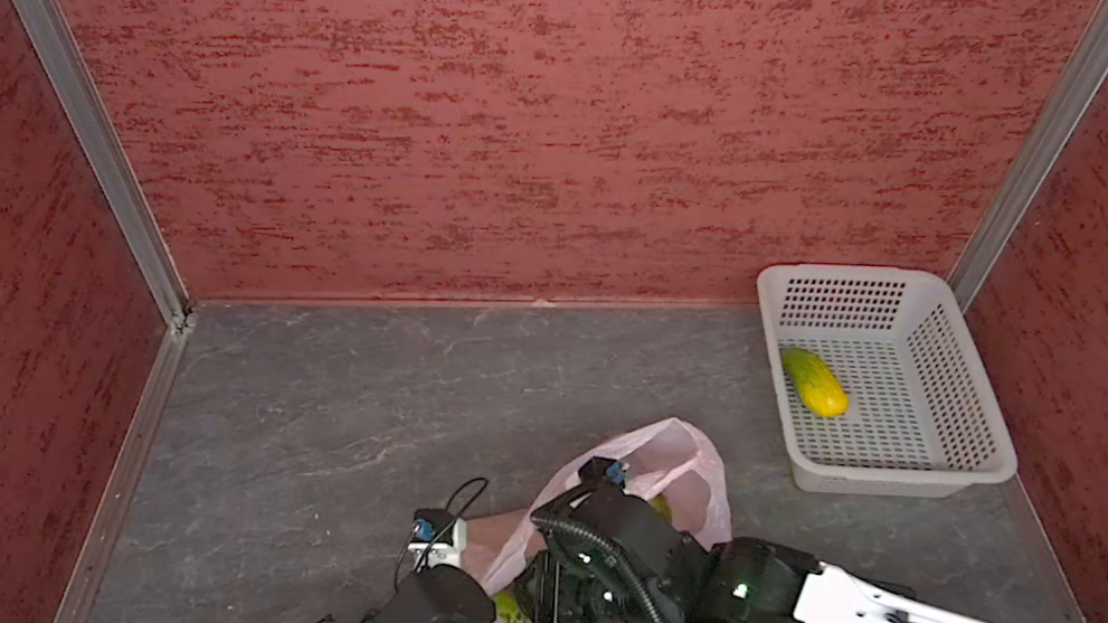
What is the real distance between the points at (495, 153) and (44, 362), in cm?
60.0
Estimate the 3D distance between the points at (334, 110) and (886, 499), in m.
0.854
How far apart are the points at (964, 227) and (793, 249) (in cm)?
24.5
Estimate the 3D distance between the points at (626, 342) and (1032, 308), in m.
0.546
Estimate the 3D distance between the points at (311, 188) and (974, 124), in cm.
87.4
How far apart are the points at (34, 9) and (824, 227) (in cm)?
102.7
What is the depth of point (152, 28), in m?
0.936
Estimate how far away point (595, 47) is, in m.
0.942
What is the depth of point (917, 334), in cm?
116.2
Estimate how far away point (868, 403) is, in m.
1.122
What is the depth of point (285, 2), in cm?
91.1
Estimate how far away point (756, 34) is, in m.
0.935
